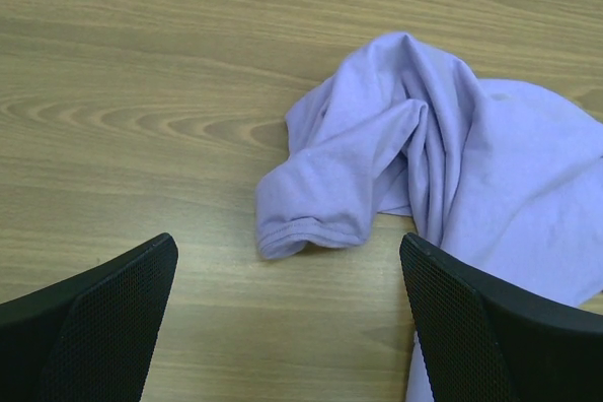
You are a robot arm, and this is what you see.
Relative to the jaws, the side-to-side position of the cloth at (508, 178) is 152 millimeters to the right.
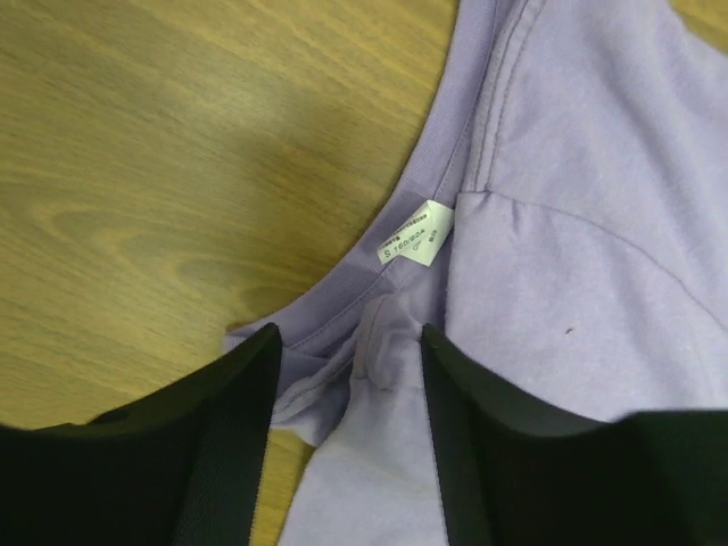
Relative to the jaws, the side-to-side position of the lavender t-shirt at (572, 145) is 88 millimeters to the right.
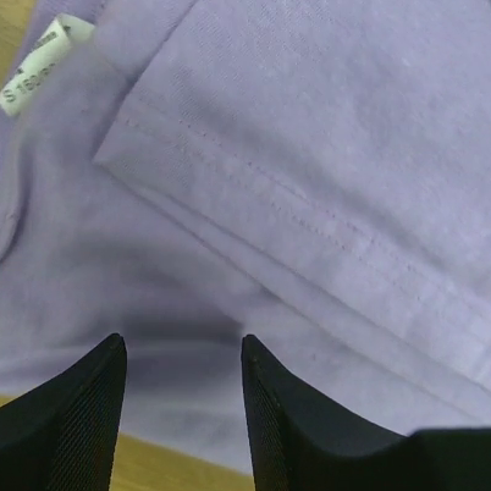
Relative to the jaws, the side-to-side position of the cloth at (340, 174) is 47 millimeters to the right.
